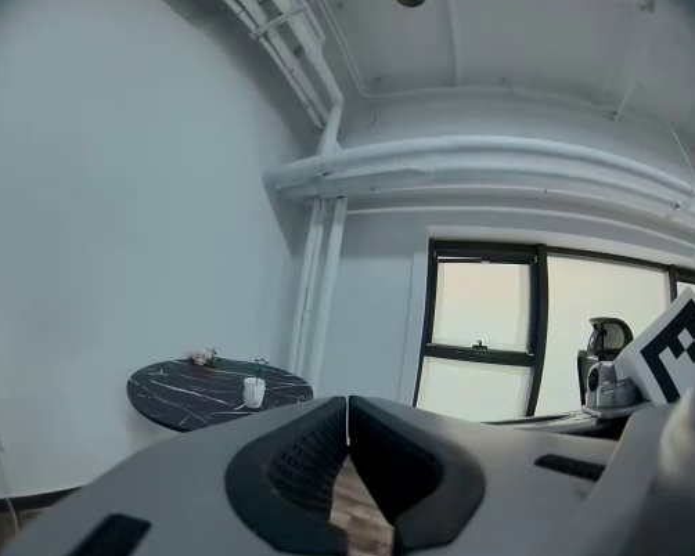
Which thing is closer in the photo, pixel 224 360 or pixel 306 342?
pixel 224 360

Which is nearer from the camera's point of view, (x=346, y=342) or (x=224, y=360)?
(x=224, y=360)

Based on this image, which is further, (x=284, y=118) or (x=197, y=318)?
(x=284, y=118)

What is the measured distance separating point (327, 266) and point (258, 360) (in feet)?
3.087

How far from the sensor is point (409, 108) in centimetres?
166.8

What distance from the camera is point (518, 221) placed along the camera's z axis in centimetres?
134.5

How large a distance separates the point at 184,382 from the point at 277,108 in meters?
2.177

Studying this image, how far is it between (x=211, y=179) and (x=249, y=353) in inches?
49.98

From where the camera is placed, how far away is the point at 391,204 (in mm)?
1741

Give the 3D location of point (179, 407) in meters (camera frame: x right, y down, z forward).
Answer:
(-0.576, 0.427, 0.517)

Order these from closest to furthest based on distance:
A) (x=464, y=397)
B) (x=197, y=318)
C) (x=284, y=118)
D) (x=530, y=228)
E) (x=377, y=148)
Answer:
(x=197, y=318) → (x=377, y=148) → (x=530, y=228) → (x=464, y=397) → (x=284, y=118)

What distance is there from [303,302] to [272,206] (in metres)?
0.849

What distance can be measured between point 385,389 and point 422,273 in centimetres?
92.0

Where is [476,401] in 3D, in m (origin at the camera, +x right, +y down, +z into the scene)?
(1.108, 1.035, 1.428)

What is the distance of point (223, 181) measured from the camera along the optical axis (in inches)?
48.13

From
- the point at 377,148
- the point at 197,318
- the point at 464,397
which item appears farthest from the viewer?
the point at 464,397

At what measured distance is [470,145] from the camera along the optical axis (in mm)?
985

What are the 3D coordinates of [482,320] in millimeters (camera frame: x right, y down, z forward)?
(1166, 348, 1596)

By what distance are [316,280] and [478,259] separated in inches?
55.01

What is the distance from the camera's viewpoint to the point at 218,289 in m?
1.235

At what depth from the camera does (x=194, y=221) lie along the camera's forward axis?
41.96 inches

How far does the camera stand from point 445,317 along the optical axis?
1.712m

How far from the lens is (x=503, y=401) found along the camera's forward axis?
134.7 centimetres
